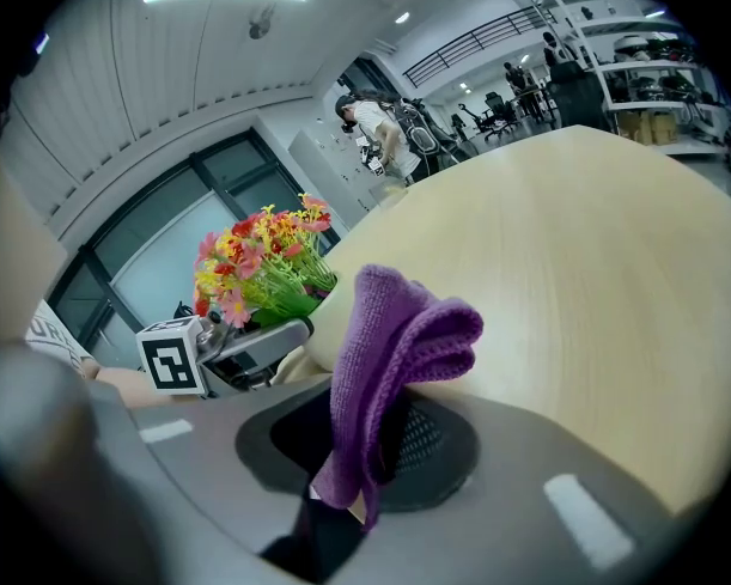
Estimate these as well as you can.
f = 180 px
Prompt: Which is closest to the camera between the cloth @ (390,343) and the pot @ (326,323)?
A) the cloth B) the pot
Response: A

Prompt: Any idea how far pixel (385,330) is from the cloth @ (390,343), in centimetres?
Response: 0.8 cm

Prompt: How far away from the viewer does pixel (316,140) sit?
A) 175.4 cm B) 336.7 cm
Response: A

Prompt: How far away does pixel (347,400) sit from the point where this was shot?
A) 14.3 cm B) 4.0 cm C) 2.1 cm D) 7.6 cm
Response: D

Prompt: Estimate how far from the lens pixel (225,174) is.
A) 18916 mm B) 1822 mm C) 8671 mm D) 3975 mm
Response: B

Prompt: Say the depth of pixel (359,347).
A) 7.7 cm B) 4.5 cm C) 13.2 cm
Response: A

